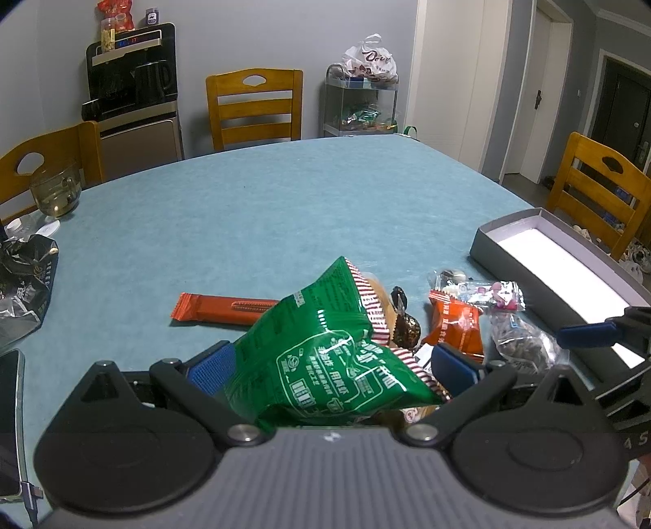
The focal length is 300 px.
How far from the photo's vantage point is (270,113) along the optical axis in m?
1.246

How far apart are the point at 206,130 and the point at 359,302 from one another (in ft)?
4.917

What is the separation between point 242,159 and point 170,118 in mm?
625

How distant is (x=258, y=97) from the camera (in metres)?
1.286

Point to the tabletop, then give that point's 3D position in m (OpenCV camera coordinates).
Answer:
(285,203), at (-0.062, -0.090, 0.434)

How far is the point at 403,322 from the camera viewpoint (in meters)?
0.231

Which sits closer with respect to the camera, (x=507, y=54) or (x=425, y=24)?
(x=425, y=24)

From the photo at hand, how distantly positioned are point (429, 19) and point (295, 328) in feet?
6.992

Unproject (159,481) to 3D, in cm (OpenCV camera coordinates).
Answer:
(-3.1, 4.1, 3.9)

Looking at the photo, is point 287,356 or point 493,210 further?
point 493,210

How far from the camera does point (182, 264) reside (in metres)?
0.322

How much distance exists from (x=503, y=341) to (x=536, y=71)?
11.138ft

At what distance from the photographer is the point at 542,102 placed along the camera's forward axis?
7.585ft

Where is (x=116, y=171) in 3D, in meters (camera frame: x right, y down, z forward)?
(-0.809, -0.356, 0.906)

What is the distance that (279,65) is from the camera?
4.110 feet

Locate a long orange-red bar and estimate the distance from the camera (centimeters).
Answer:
[219,309], 25.4 centimeters

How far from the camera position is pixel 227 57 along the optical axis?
3.690 feet

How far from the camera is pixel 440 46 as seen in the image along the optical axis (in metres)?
1.535

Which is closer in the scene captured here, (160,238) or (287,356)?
(287,356)
